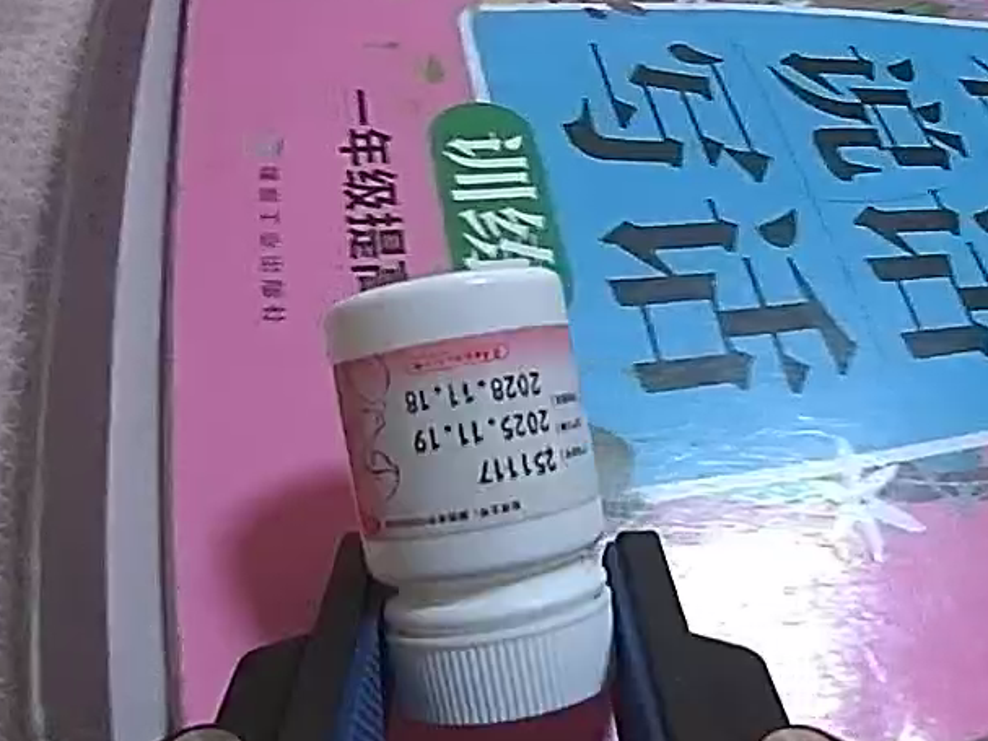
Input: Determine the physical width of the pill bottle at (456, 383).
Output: 0.025 m
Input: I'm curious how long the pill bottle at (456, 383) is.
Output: 0.046 m
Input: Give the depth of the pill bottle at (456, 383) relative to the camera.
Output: 0.099 m
